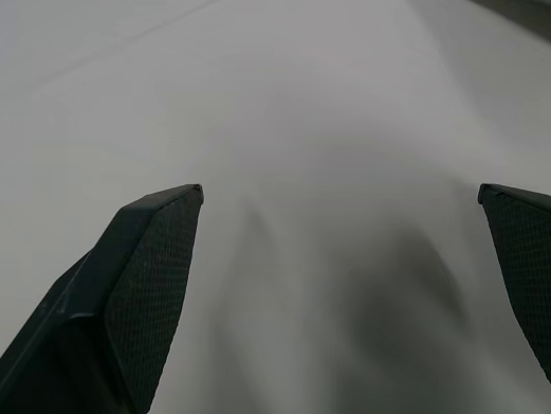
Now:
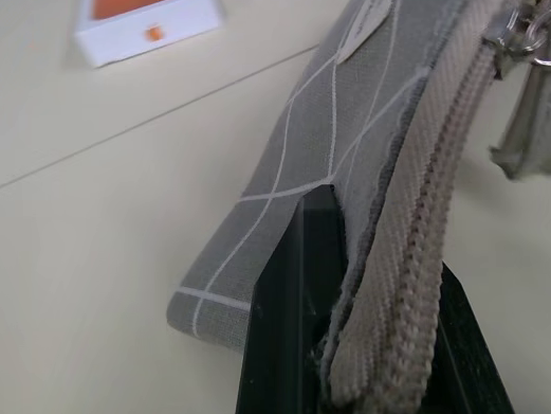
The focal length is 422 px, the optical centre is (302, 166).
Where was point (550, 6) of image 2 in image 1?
out of view
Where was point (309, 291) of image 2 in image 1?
on the gripper
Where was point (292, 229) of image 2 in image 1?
on the gripper
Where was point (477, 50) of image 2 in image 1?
out of view
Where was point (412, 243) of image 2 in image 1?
out of view
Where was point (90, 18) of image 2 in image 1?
out of view
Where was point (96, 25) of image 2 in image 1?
out of view
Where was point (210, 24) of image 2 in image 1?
out of view
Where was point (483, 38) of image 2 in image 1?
out of view
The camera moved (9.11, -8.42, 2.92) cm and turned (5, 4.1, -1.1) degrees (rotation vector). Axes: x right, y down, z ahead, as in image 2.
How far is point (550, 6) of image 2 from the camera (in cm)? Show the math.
Same point in image 1: out of view, so can't triangulate
Depth ≈ 7.0 cm
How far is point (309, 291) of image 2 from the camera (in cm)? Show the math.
Same point in image 1: it moves with the camera, so can't triangulate
Depth ≈ 6.2 cm
